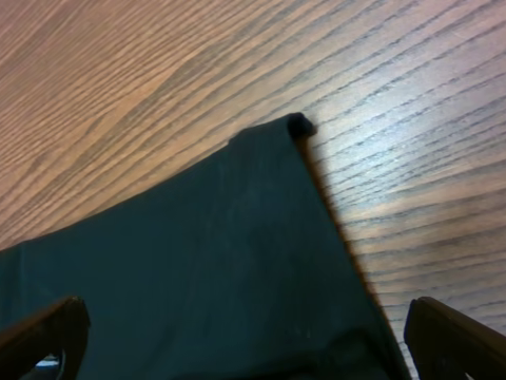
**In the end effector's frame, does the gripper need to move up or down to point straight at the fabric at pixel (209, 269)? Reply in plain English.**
For pointing at the fabric at pixel (209, 269), the required vertical shift in the tool frame is down.

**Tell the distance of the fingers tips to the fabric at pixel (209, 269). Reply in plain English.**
The straight-line distance between the gripper tips and the fabric is 126mm.

